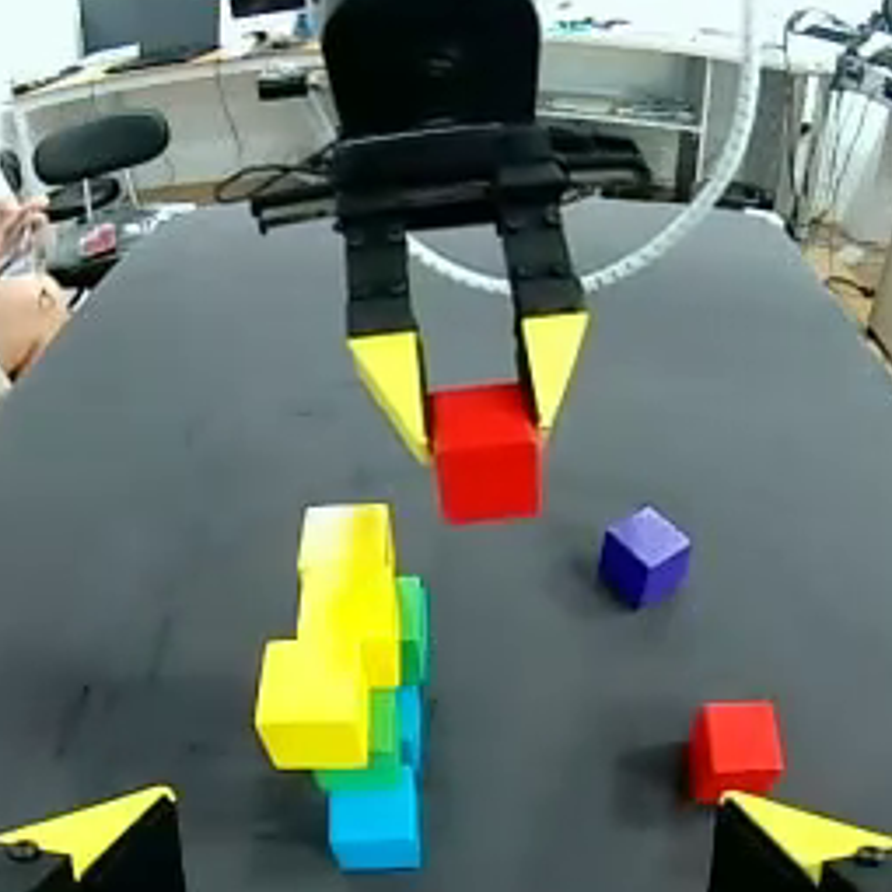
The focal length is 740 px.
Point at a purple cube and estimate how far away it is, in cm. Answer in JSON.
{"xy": [645, 557], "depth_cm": 32.8}
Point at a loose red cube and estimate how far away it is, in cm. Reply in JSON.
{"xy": [732, 746], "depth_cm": 26.0}
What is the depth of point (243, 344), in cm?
53.0
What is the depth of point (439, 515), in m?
0.40
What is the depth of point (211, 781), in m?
0.29
